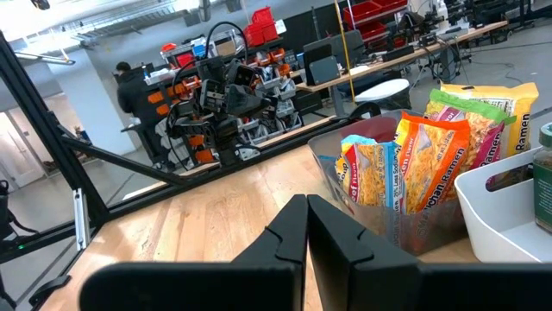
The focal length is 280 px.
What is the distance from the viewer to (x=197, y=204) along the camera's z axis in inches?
25.23

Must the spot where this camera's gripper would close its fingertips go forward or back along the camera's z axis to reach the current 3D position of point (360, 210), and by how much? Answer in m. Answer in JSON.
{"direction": "forward", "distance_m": 0.182}

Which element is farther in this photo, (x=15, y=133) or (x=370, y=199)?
(x=15, y=133)

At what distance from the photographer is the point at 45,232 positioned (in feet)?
2.424

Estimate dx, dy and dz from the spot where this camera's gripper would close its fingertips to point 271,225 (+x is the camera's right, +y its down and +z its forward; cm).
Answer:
(-1.2, 0.0, -3.3)

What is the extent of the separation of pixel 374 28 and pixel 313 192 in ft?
17.385

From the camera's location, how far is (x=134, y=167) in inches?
27.65

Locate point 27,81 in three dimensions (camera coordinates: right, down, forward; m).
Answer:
(-0.554, -0.169, 0.610)

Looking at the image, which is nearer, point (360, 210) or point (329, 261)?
point (329, 261)

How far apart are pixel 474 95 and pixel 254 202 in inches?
15.58

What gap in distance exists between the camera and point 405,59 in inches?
94.26

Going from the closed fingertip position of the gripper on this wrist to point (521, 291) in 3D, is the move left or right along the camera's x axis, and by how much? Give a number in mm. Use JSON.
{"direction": "right", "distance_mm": 20}

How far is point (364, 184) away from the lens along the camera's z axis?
304 mm

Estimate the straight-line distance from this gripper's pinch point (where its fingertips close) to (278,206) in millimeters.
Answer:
407

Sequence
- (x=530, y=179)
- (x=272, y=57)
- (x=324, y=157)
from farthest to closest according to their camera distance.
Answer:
(x=272, y=57)
(x=324, y=157)
(x=530, y=179)

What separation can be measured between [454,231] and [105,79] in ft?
19.567

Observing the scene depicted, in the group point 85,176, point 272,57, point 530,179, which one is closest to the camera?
point 530,179

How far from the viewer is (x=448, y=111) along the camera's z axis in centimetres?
33.2

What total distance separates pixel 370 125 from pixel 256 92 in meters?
0.243

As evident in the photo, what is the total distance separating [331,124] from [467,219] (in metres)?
0.598

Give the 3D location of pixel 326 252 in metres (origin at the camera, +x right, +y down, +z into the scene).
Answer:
(0.013, 0.025, 0.075)

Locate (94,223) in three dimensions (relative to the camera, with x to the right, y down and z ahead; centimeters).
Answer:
(-46.9, 16.7, 70.6)

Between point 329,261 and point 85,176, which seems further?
point 85,176

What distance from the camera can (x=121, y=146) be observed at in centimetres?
531.3

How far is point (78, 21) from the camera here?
15.103ft

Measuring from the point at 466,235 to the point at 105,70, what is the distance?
5978 mm

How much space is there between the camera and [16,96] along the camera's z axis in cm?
60.3
